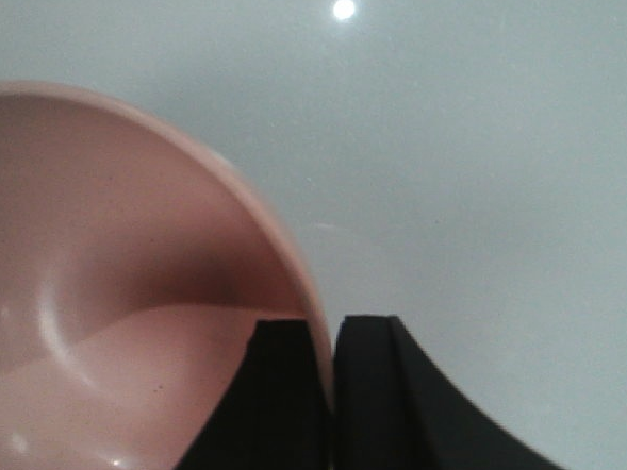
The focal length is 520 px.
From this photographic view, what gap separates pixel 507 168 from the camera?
0.243 m

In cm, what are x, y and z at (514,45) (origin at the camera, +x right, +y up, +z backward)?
(9.6, 9.1, -24.8)

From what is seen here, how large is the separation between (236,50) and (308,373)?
230mm

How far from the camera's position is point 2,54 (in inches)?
12.31

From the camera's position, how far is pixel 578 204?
0.234 m

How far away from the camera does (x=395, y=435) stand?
0.080 meters

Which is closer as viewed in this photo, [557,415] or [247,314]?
[247,314]

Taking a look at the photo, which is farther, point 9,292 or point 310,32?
point 310,32

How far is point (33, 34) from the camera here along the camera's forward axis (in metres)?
0.309

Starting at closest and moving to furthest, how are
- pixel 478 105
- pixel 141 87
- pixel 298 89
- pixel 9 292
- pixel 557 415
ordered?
pixel 9 292, pixel 557 415, pixel 478 105, pixel 298 89, pixel 141 87

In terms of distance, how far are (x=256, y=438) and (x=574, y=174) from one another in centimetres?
21.1

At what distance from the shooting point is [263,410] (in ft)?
0.270

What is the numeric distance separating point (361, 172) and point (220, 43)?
107 millimetres

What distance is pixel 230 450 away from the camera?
74mm

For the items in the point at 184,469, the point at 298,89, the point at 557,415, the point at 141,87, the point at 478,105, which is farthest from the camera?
the point at 141,87

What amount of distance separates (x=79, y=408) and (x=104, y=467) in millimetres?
19

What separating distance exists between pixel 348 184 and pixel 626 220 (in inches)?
4.87

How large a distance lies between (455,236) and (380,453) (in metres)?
0.180

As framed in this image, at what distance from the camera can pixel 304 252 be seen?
0.259 metres

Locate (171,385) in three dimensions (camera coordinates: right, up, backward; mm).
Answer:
(-44, -47, -168)

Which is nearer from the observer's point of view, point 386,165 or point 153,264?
point 153,264

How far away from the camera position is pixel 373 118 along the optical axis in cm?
25.9

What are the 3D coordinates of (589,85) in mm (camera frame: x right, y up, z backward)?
(126, 68, -239)
